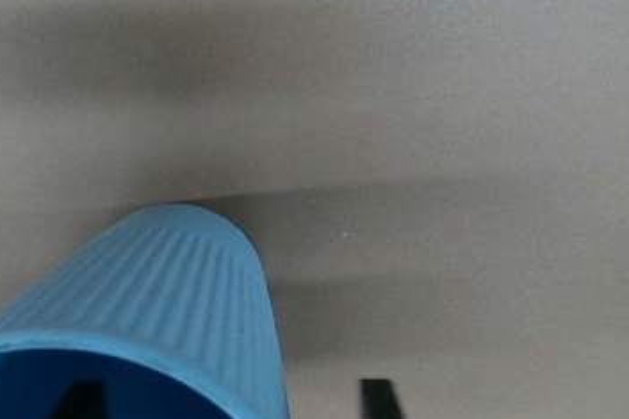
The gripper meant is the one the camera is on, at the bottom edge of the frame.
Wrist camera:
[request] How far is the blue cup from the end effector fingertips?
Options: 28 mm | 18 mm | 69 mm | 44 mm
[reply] 44 mm
